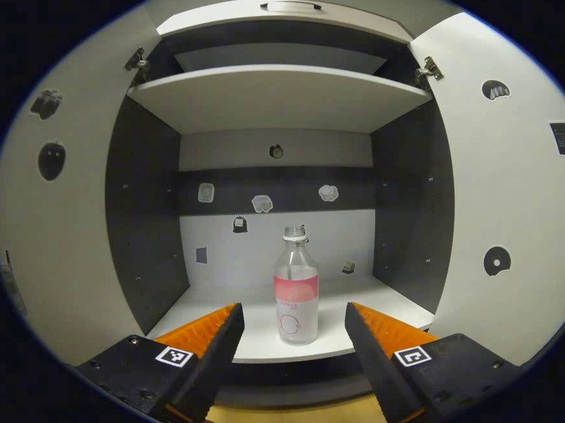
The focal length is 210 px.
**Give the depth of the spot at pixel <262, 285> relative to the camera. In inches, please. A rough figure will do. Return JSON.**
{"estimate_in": 19}

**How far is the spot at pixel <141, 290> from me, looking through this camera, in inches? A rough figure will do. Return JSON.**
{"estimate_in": 10}

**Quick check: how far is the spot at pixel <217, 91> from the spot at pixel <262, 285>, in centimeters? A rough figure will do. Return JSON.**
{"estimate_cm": 47}

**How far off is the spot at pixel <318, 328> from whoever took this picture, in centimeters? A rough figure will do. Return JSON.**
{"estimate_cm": 28}

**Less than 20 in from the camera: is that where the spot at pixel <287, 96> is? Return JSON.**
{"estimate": true}

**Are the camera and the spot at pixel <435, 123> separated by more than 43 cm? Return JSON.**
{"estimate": false}

